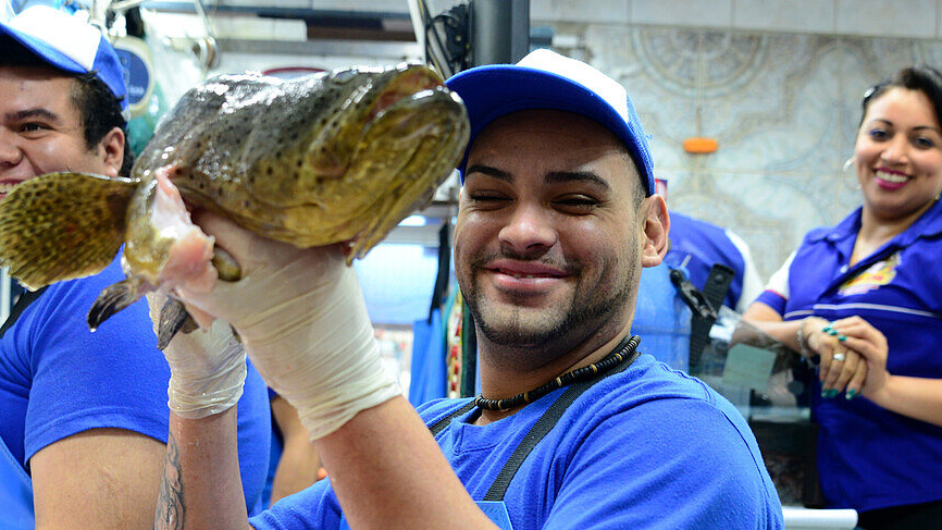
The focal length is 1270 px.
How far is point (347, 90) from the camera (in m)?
0.738
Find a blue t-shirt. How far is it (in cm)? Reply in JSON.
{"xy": [602, 473], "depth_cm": 91.4}
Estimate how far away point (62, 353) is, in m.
1.170
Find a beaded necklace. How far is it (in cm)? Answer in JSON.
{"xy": [562, 380], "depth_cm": 109.6}
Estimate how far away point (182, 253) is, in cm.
74.4
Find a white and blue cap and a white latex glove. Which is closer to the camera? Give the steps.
White and blue cap: pixel (553, 95), depth: about 107.0 cm
White latex glove: pixel (299, 324), depth: about 79.2 cm
Depths: 79.2 < 107.0
Answer: white latex glove
